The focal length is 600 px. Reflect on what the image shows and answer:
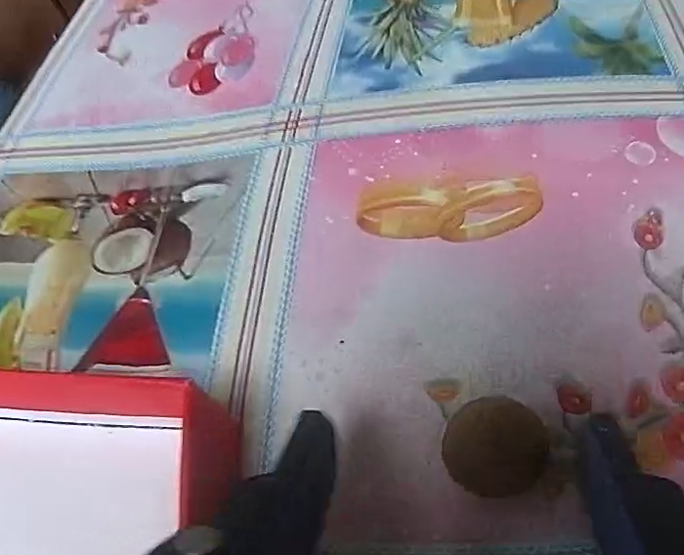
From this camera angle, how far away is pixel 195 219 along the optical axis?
19.7cm

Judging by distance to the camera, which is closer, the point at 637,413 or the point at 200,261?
the point at 637,413

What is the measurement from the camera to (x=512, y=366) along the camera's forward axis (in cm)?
14.2

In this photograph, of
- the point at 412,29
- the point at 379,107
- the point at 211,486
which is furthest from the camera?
the point at 412,29

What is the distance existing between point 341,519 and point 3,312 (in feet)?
0.47

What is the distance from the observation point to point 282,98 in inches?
8.62

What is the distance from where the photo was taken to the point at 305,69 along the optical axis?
22.5 cm

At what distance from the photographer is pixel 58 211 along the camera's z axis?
215 mm

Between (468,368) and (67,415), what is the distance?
0.11 meters

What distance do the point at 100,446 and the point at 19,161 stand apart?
14.7cm

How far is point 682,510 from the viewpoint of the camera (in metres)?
0.08

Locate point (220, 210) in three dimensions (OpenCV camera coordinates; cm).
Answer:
(-4.0, -2.2, 19.5)

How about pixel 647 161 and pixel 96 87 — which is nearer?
pixel 647 161

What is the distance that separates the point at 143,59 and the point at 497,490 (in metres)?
0.24

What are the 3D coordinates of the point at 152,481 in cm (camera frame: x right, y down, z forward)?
(-5.0, 5.1, 14.2)

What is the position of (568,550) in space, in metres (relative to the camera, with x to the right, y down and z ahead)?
(0.047, 0.060, 0.115)

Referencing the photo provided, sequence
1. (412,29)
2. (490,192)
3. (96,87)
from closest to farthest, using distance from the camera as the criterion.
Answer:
(490,192) < (412,29) < (96,87)

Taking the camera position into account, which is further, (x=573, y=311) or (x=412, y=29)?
(x=412, y=29)

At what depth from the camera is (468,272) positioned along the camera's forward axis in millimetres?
159

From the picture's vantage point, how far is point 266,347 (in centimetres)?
16.4

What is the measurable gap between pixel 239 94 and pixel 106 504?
0.514 ft

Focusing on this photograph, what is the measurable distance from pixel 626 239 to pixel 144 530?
14.8cm

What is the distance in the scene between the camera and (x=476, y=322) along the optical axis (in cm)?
15.0
